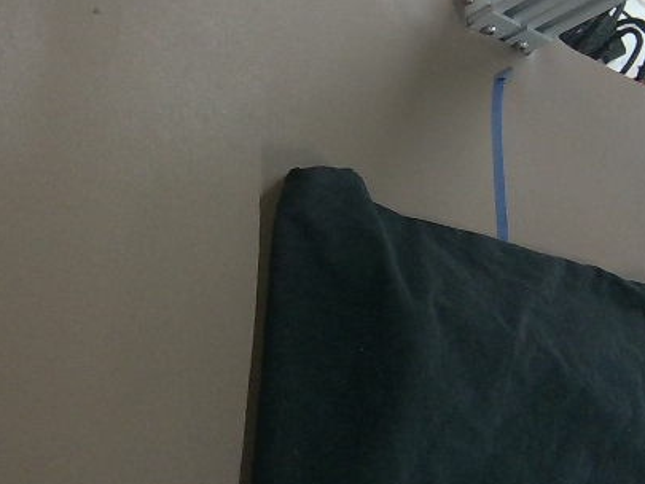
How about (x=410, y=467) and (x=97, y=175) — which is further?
(x=410, y=467)

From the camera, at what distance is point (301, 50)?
16.33 inches

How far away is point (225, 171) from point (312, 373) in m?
0.11

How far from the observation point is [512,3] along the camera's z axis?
1.578 feet

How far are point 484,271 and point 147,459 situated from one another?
234mm

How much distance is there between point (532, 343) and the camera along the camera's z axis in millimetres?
458

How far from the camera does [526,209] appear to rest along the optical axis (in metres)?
0.51

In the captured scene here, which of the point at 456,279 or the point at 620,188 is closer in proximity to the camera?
the point at 456,279

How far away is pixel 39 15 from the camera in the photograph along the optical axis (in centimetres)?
32.4

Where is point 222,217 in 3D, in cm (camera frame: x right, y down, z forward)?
(-4.9, -1.2, 36.2)

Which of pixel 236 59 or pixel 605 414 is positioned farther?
pixel 605 414

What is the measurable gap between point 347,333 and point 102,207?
13.8 centimetres

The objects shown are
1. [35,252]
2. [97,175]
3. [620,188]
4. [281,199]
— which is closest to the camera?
[35,252]

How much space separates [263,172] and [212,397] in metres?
0.12

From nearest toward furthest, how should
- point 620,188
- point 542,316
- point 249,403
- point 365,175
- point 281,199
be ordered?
point 249,403 < point 281,199 < point 365,175 < point 542,316 < point 620,188

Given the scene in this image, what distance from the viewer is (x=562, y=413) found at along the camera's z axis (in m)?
0.46

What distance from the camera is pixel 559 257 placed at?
516mm

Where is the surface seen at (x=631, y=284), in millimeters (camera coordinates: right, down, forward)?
(216, 29, 537)

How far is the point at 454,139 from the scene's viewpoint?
1.565ft

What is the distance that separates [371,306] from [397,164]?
0.327 feet

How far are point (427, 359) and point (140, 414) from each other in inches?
6.01

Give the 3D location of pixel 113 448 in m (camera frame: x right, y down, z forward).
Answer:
(-0.086, 0.084, 0.305)

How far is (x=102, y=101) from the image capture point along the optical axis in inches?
13.16
